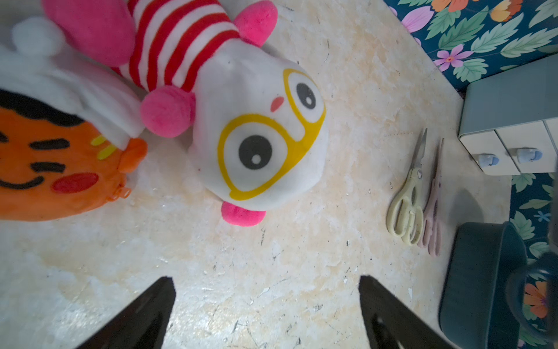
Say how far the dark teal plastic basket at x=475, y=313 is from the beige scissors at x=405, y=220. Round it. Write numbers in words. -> nineteen centimetres
